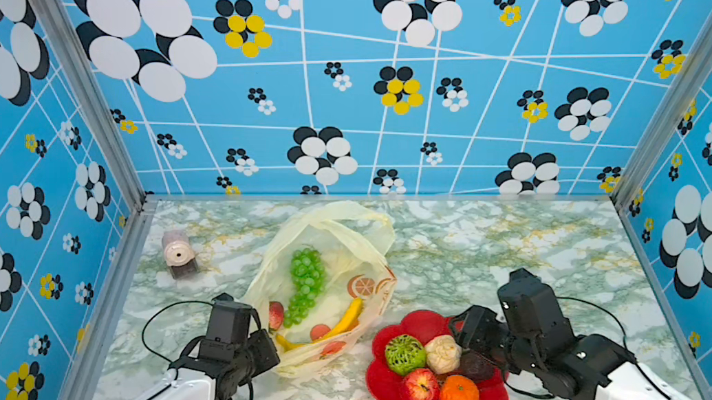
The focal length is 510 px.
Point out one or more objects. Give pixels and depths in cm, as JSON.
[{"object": "small pink roll object", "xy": [177, 248], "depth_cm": 102.2}]
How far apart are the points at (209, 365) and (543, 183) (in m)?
0.925
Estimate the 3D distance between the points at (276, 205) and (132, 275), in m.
0.357
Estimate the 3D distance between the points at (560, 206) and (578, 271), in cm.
19.1
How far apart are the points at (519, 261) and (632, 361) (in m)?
0.562
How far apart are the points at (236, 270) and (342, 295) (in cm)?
23.7
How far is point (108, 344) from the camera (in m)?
0.992
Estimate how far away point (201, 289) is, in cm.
106.0
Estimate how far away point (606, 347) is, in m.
0.585
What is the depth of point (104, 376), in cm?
94.7
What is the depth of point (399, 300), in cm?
104.6
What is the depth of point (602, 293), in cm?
105.2
